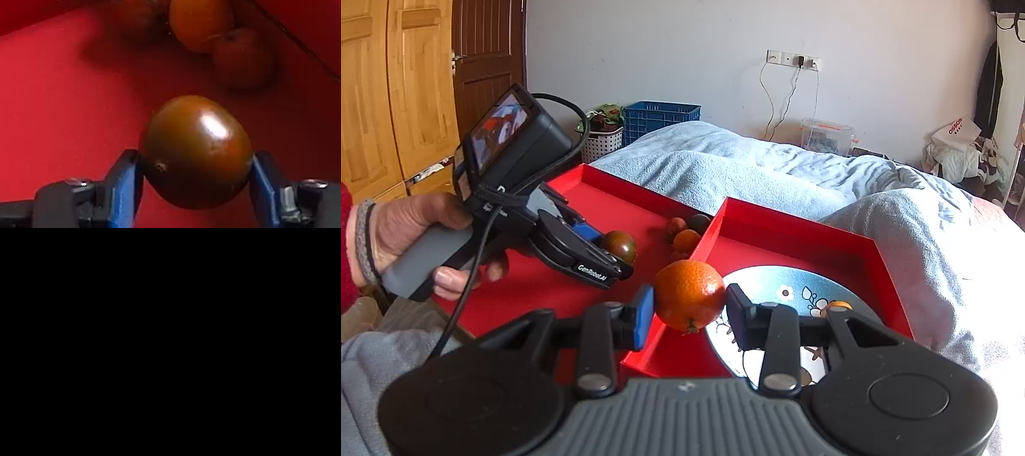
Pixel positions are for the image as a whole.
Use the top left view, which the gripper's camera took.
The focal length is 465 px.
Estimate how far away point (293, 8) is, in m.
0.21
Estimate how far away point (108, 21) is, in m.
0.28
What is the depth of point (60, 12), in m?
0.29
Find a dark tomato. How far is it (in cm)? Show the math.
Position in the image: (198, 151)
Endpoints: (156, 111), (235, 196)
Apparent size = sqrt((235 - 156)**2 + (196 - 111)**2) = 116 px
Actual size ~ 3.7 cm
Distance from the camera = focal length * actual size / apparent size = 465 * 3.7 / 116 = 14.8 cm
